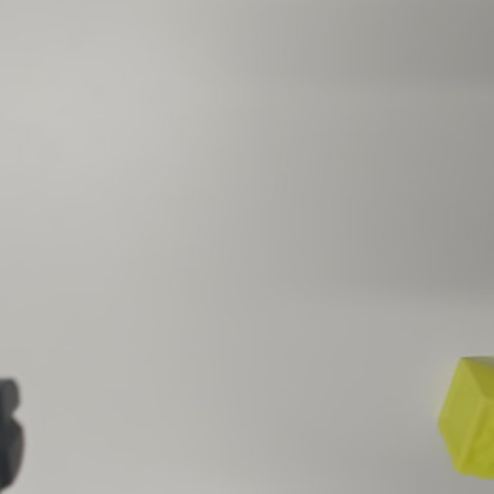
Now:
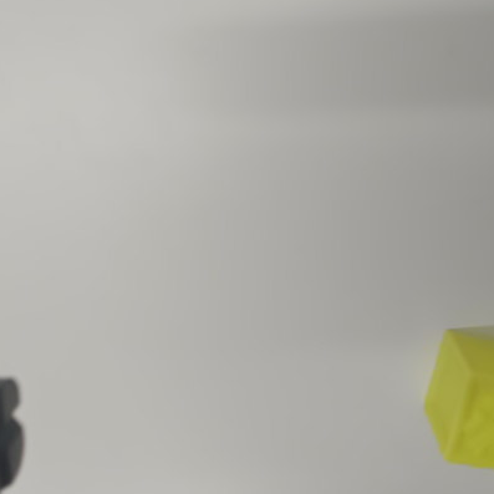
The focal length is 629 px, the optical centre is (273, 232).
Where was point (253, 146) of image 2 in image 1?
[304, 193]
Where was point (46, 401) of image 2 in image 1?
[107, 403]
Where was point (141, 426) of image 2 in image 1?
[188, 429]
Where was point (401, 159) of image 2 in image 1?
[431, 211]
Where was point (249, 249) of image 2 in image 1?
[294, 280]
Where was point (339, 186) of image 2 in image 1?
[376, 230]
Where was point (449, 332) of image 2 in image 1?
[464, 360]
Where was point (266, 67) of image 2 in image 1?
[321, 129]
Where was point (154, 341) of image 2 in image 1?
[206, 356]
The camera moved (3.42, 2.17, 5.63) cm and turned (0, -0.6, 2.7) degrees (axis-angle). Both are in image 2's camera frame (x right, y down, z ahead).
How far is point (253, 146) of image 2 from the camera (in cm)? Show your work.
Same point in image 1: (304, 193)
Lens distortion: small
With the camera's turn undone = (304, 193) rotated by (0, 0.6, -2.7) degrees = (309, 191)
Shift in x = 309 - 253 = 56 px
Pixels from centre = 309 - 273 = 36 px
Depth = (focal length · move right - pixels from centre · move ahead) / shift = (629 · 3.42 - 36 · 5.63) / 56 = (2151.18 - 202.68) / 56 = 1948.5 / 56 = 34.8 cm
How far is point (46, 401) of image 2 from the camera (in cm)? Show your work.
Same point in image 1: (107, 403)
Lens distortion: small
With the camera's turn undone = (107, 403) rotated by (0, 0.6, -2.7) degrees = (122, 410)
Shift in x = 122 - 46 = 76 px
Pixels from centre = 122 - 273 = -151 px
Depth = (focal length · move right - pixels from centre · move ahead) / shift = (629 · 3.42 - (-151) · 5.63) / 76 = (2151.18 - (-850.13)) / 76 = 3001.31 / 76 = 39.5 cm
